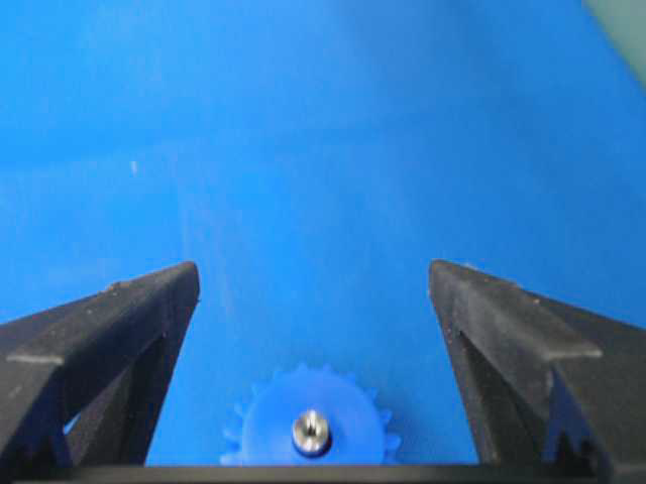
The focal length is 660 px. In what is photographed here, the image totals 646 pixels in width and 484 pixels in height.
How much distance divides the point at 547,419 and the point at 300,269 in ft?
0.702

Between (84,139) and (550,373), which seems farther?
(84,139)

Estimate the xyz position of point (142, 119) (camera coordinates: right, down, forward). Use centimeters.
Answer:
(-9.3, -6.9, 34.5)

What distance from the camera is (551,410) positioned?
9.2 centimetres

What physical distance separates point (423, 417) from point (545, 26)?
0.856 ft

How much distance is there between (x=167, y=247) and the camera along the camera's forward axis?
30.5 centimetres

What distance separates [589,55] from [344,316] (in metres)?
0.229

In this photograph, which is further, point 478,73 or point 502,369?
point 478,73

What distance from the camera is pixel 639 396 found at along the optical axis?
0.081m

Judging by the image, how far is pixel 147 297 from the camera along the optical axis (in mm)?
123

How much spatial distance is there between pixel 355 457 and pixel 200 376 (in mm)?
85

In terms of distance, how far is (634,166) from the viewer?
0.345 m

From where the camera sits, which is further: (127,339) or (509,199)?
(509,199)

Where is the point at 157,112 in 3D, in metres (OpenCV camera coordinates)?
(-0.085, -0.074, 0.348)

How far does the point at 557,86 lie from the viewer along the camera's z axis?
0.373 metres

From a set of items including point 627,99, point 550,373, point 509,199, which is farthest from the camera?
point 627,99

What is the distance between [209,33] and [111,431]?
0.307 metres

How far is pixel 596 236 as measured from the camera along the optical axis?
32.0 cm

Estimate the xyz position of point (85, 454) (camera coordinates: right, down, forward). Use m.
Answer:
(-0.042, 0.036, 0.117)

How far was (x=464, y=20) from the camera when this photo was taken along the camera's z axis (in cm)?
39.8

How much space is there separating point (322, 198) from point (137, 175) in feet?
0.303

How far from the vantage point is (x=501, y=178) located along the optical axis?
0.336 meters

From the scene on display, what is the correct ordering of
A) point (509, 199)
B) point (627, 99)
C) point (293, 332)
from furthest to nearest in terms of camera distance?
point (627, 99), point (509, 199), point (293, 332)
